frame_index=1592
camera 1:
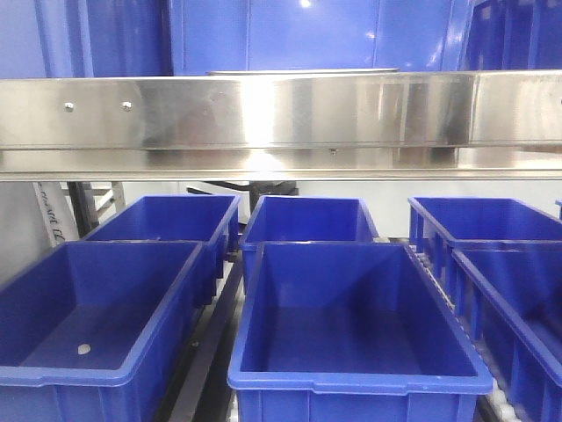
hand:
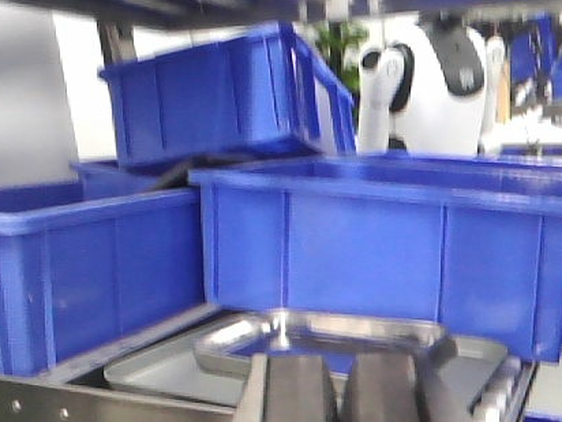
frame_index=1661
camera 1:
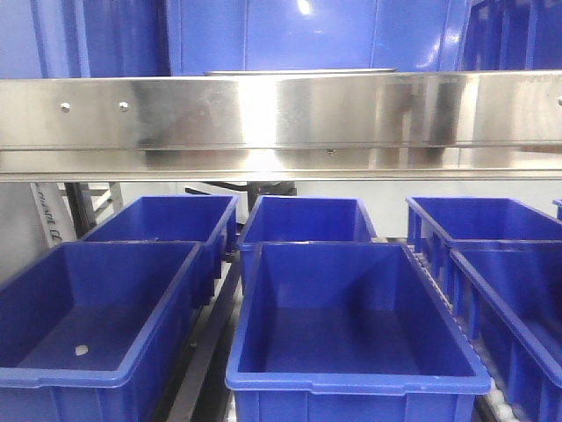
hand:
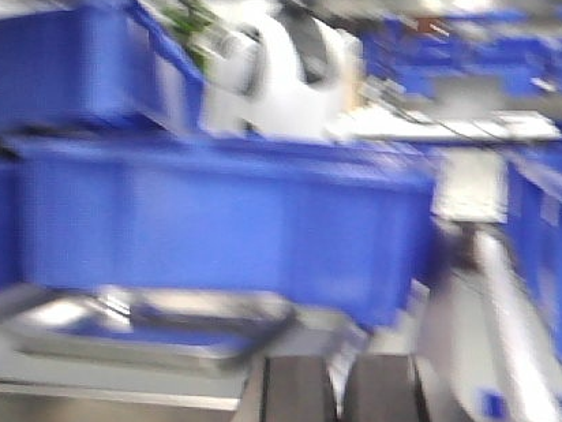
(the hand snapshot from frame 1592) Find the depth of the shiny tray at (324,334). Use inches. ~30.4 in
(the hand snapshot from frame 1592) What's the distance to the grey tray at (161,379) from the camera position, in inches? ~26.6 in
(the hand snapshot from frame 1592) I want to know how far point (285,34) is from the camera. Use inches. ~42.4 in
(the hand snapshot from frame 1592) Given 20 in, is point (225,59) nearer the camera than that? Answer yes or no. No
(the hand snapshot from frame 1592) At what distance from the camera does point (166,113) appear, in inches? ~45.9 in
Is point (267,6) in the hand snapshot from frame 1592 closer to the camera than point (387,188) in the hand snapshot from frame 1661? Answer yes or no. No
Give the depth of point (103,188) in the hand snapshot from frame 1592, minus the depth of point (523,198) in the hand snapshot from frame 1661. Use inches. 12.5 in
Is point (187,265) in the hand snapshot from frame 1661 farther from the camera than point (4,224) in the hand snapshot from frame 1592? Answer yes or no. Yes
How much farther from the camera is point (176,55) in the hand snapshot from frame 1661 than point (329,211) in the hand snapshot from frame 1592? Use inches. 15.7 in
